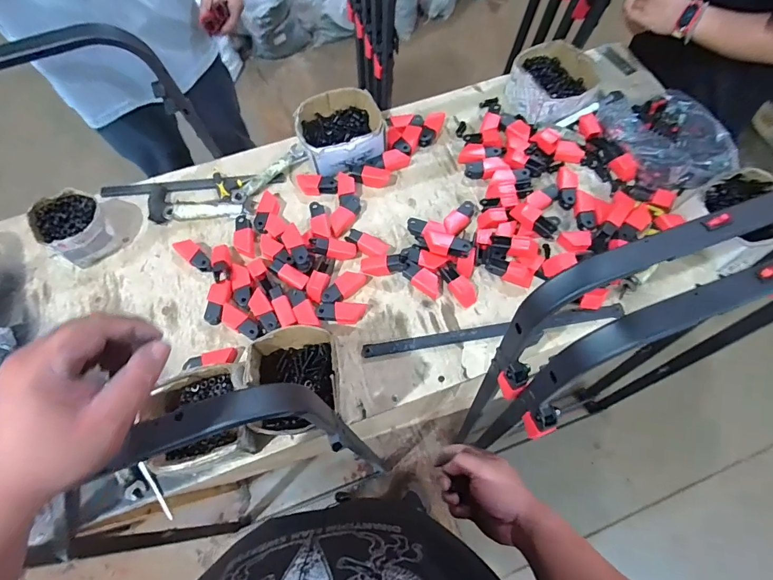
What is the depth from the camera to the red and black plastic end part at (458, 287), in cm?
73.4
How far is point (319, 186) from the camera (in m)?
0.81
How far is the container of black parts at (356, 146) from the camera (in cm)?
85.1
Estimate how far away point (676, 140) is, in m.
0.85
